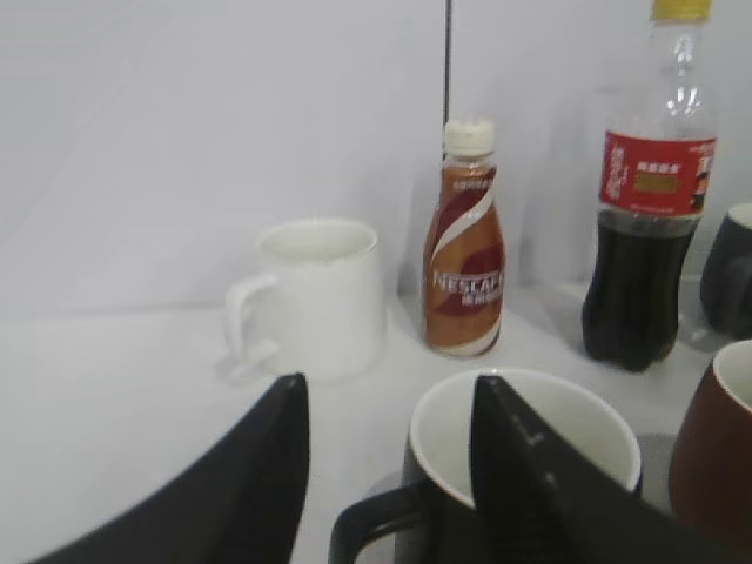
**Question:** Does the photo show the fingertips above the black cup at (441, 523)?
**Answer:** Yes.

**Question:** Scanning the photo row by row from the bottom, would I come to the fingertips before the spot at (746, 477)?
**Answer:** No.

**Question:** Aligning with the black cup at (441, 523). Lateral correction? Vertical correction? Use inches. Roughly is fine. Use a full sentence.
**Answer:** Relative to where the gripper currently aims, the black cup at (441, 523) lies 1 in to the right and 3 in down.

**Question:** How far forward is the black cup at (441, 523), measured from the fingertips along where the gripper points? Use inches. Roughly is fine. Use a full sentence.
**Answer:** Ignoring sideways offset, the black cup at (441, 523) is ahead of the fingertips along the approach axis by 2 in.

